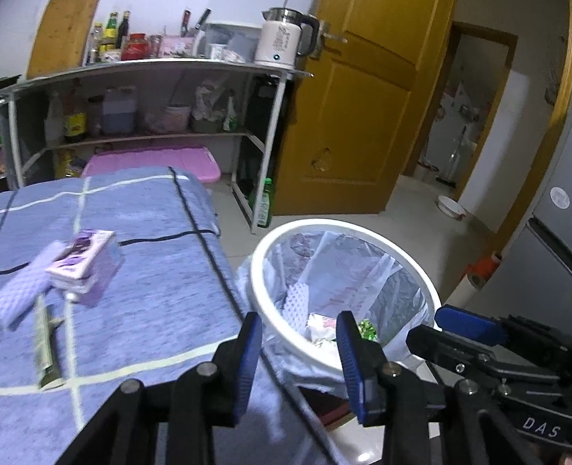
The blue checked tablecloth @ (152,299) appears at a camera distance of 8.3 inches.
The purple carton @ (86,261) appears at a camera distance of 7.2 inches.
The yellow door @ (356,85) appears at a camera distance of 41.8 inches.
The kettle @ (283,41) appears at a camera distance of 28.3 inches.
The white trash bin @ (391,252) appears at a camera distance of 14.6 inches.
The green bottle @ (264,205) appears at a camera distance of 45.9 inches.
